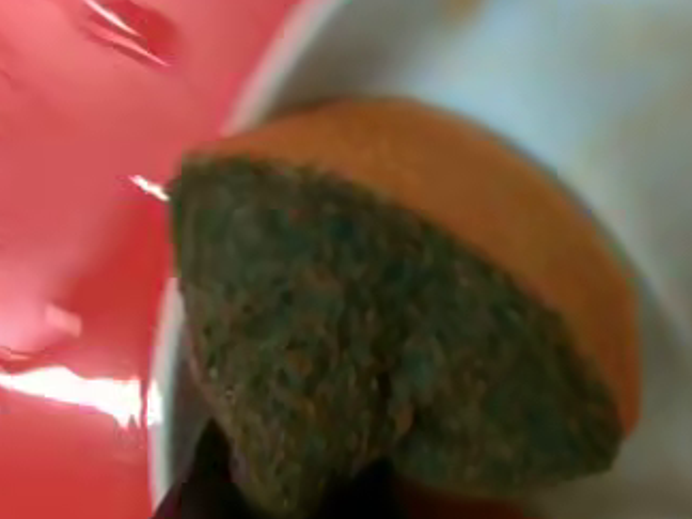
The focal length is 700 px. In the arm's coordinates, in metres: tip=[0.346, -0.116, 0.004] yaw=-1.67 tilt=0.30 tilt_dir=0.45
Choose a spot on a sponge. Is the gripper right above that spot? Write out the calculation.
Sponge: at (391, 332)
Spot straight below the gripper: (288, 397)
Offset right in the picture ~ 0.015 m
Offset up in the picture ~ 0.024 m
Picture right, in the arm's axes = (cos(yaw), sin(yaw)) = (cos(-1.67), sin(-1.67)) = (-0.099, -0.995)
Picture up, in the arm's axes = (-sin(yaw), cos(yaw)) = (0.995, -0.099)
Move = offset right * picture right + offset up * picture up = 0.015 * (-0.099, -0.995) + 0.024 * (0.995, -0.099) = (0.022, -0.017) m
Goal = tip + move = (0.346, -0.116) + (0.022, -0.017) = (0.368, -0.133) m
Length of the move = sqrt(0.022**2 + (-0.017)**2) = 0.028 m
Lined up (within 0.02 m)? 0.028 >= 0.02, so no
